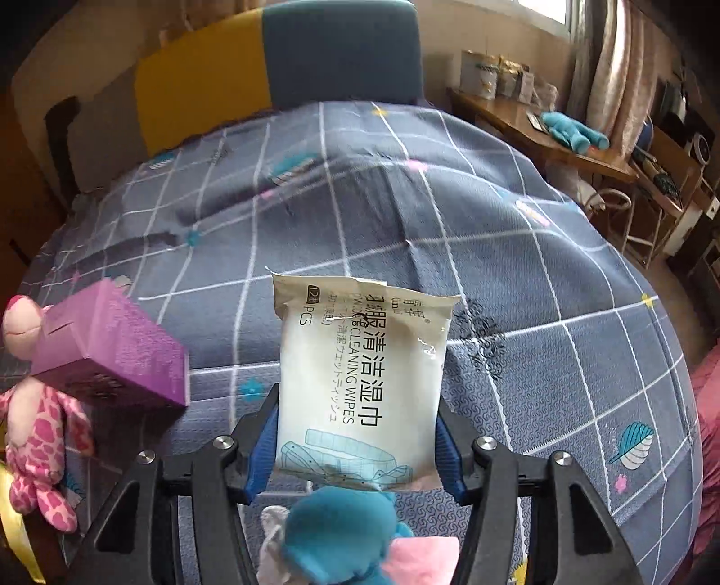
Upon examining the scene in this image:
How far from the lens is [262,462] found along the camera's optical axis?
0.251 ft

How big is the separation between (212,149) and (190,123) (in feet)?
0.72

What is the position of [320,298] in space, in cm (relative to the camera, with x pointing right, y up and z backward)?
(-1.3, 0.6, -10.5)

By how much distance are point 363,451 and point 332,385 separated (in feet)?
0.09

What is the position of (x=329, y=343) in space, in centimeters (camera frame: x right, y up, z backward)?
(-0.9, -1.1, -10.2)

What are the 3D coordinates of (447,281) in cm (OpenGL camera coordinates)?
(8.5, 3.0, -24.2)

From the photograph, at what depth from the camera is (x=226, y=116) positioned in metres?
0.49

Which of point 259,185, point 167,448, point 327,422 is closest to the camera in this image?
point 327,422

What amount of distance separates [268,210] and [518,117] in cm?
72.3

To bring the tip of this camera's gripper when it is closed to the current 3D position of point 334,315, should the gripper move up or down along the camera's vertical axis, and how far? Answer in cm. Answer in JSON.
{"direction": "up", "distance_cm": 3.6}

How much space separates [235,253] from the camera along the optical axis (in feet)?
0.97

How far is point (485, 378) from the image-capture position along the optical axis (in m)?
0.20

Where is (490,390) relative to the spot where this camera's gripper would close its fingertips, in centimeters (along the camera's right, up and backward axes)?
(10.6, -2.3, -6.3)

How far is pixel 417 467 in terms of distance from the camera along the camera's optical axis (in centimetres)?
8.6

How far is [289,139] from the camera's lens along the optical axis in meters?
0.36

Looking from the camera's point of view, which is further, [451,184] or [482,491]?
[451,184]

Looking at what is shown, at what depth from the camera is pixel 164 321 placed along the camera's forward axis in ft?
0.82

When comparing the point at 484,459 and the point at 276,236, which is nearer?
the point at 484,459

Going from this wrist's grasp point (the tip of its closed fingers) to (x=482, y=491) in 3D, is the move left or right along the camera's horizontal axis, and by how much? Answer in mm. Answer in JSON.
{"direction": "right", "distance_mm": 33}

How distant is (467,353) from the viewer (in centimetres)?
20.9

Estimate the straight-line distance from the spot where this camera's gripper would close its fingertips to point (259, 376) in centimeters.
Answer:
11.4

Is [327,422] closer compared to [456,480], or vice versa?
[456,480]

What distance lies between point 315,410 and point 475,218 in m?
0.25

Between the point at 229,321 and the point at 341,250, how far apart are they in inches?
5.16

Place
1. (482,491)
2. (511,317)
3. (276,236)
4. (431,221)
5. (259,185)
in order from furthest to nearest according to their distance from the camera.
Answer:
(259,185) → (276,236) → (431,221) → (511,317) → (482,491)

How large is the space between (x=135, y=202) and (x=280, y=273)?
38.8 centimetres

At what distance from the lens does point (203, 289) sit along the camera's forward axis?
27.3 centimetres
